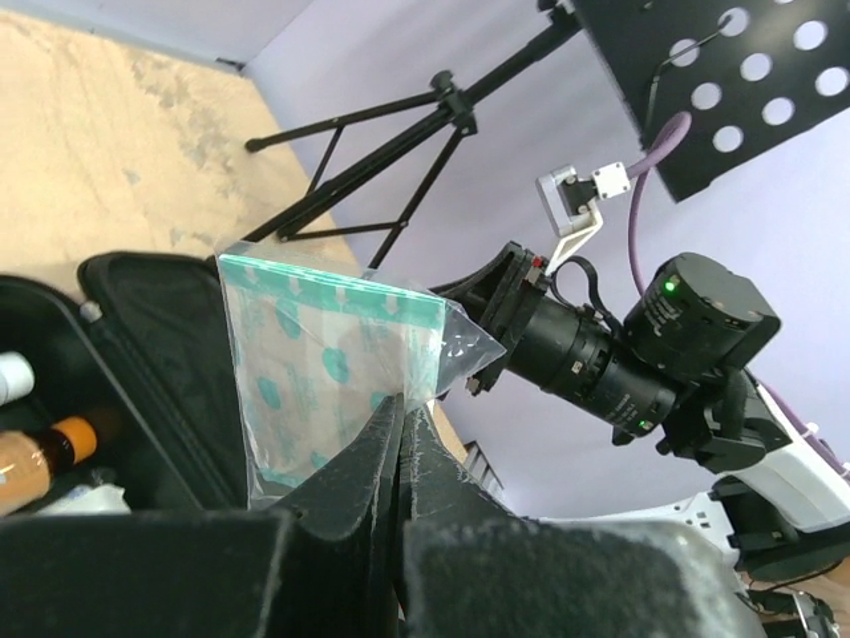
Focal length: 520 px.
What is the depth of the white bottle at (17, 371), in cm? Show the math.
True size ≈ 2.8 cm
Endpoints: (17, 354), (17, 399)
Apparent size = 399 − 354 = 45 px
Distance from the camera = focal length × true size / apparent size = 520 × 2.8 / 45 = 32.4 cm
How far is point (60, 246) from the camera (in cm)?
42.2
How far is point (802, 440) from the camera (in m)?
0.403
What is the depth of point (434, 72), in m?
0.747
